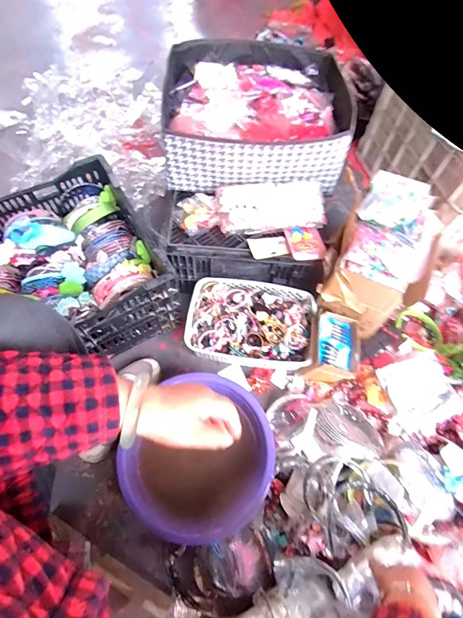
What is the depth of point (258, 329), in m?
0.759
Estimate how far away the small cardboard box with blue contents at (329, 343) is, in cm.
77.2
